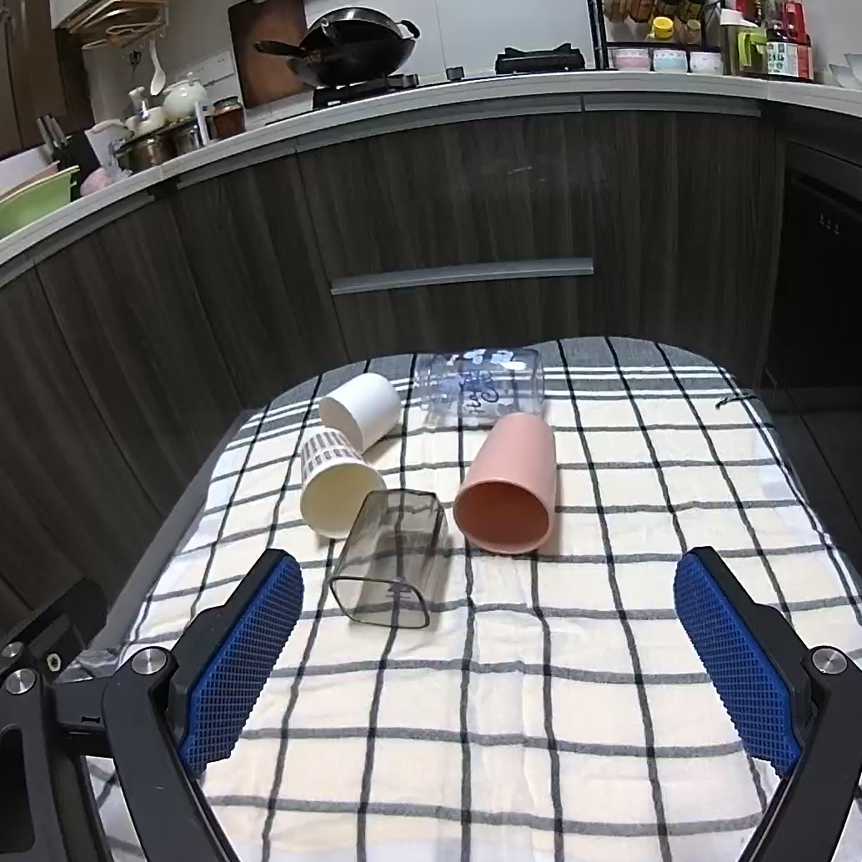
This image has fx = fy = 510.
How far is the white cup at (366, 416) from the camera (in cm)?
51.8
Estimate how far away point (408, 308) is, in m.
1.160
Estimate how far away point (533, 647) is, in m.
0.322
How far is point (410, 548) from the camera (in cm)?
34.1
